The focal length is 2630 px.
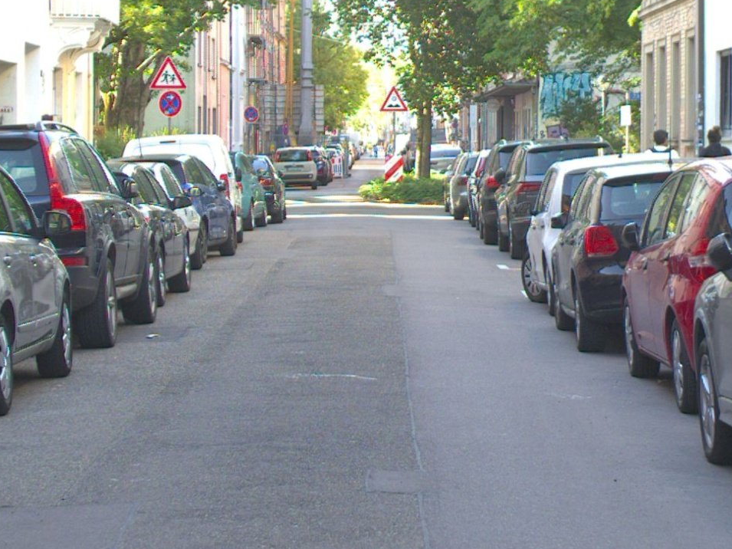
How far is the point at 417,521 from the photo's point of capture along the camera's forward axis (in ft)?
35.3

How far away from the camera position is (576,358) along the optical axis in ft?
64.3

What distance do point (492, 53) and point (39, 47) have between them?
28506 mm

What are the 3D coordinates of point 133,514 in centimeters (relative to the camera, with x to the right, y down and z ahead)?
(-96, 99, 1093)

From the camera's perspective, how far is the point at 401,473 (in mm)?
12381

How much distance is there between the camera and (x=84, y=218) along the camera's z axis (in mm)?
17296

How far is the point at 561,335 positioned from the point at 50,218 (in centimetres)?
582

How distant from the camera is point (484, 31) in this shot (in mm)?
72275

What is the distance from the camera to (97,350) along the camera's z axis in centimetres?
1976

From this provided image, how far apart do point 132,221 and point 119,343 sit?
958 mm

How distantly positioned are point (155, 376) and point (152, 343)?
284 cm

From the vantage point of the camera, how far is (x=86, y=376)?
17.7 meters

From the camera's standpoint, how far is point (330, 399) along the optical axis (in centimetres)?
1572

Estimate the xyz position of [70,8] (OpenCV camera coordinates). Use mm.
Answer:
(-5690, -5086, 50597)

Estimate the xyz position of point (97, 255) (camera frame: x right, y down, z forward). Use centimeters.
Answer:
(-201, -14, 1975)

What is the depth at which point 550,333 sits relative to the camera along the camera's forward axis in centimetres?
2209
